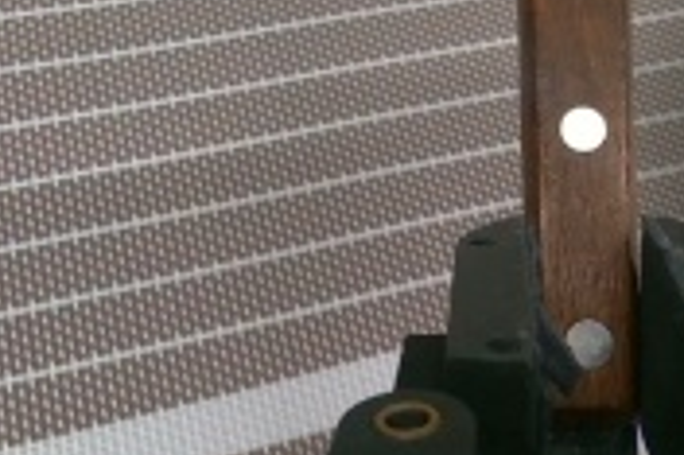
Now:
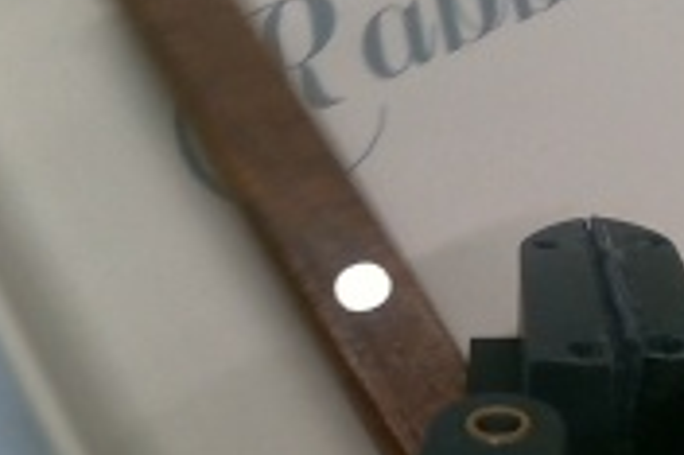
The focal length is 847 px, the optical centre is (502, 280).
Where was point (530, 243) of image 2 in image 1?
on the gripper
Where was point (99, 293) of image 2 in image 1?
out of view
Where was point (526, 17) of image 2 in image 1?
out of view
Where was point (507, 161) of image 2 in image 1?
out of view
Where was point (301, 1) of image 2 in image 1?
out of view
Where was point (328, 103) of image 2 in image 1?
out of view
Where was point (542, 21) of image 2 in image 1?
out of view
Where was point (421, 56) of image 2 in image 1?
out of view
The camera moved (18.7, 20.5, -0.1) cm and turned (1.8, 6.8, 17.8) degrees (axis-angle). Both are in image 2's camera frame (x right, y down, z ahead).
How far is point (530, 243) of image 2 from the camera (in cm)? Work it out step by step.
Match in image 1: it moves with the camera, so can't triangulate
Depth by eye ≈ 10.6 cm
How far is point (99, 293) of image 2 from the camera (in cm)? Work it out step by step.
Match in image 1: out of view, so can't triangulate
Depth by eye ≈ 10.6 cm
